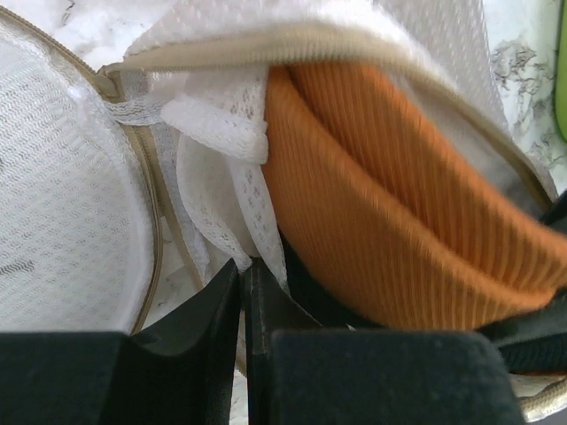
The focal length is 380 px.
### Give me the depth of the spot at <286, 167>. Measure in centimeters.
Approximately 10.0 cm.

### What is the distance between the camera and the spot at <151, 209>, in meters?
Approximately 0.171 m.

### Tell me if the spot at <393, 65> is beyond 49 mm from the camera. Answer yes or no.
Yes.

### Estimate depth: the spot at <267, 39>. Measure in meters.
Approximately 0.089 m.

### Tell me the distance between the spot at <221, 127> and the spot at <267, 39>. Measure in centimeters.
Approximately 2.8 cm.

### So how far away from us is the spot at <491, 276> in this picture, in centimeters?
Approximately 8.1 cm.

